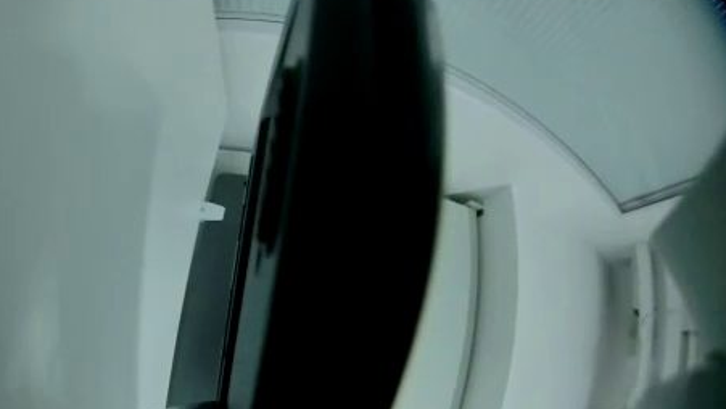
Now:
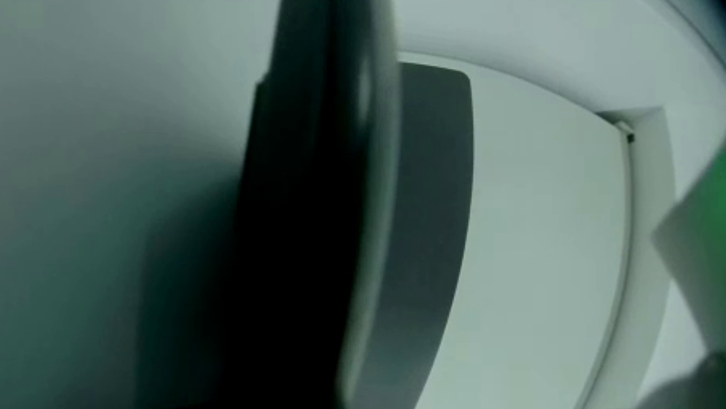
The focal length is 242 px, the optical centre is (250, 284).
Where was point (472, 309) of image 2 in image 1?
[446, 297]
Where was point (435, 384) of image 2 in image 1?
[413, 367]
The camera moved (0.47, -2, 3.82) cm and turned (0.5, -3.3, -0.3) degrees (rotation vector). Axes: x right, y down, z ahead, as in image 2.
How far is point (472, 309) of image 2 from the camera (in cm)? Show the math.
Match in image 1: (446, 297)
Lens distortion: too large to triangulate
Depth by eye ≈ 47.6 cm
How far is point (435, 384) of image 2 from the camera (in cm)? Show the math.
Match in image 1: (413, 367)
Lens distortion: too large to triangulate
Depth by eye ≈ 52.6 cm
